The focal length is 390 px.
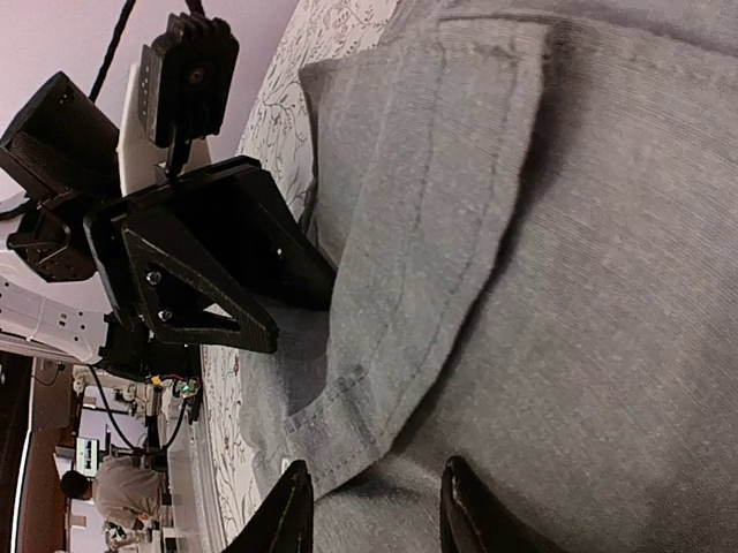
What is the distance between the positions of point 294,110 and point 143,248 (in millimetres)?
219

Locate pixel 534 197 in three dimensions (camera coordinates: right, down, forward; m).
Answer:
(0.042, -0.020, 0.095)

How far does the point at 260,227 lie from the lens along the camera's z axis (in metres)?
0.18

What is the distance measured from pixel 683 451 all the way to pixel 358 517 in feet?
0.38

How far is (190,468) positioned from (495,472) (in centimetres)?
53.2

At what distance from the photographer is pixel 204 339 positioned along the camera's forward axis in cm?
16.0

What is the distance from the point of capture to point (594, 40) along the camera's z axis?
0.267ft

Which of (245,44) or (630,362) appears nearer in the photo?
(630,362)

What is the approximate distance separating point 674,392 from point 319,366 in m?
0.13

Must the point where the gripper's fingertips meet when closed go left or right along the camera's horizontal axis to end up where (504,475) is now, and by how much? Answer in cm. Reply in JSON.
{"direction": "right", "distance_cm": 3.3}

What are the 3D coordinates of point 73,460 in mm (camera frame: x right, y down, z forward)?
(-2855, 1780, 2722)

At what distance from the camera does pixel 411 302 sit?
0.394 ft

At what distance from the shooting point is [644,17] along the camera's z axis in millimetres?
69

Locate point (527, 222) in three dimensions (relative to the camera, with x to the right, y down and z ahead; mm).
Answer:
(40, -13, 95)

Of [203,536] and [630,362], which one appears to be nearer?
[630,362]

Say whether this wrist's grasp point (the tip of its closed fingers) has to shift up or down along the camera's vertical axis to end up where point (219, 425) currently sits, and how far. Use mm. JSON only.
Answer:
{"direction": "down", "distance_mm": 98}

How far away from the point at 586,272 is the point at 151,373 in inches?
21.57

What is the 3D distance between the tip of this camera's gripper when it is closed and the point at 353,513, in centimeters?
5.6

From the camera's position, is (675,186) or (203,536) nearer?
(675,186)

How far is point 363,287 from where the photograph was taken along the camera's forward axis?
138mm

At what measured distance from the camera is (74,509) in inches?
87.38

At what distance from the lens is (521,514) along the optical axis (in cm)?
8.1

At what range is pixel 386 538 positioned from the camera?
11.4 cm

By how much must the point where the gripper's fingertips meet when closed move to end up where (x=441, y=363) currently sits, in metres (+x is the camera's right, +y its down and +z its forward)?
(0.018, -0.027, 0.015)

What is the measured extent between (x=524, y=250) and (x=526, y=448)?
50 millimetres

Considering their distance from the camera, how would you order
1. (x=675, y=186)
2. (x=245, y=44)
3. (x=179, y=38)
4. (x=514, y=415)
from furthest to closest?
(x=245, y=44)
(x=179, y=38)
(x=514, y=415)
(x=675, y=186)

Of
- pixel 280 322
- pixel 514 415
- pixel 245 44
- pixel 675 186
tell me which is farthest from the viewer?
pixel 245 44
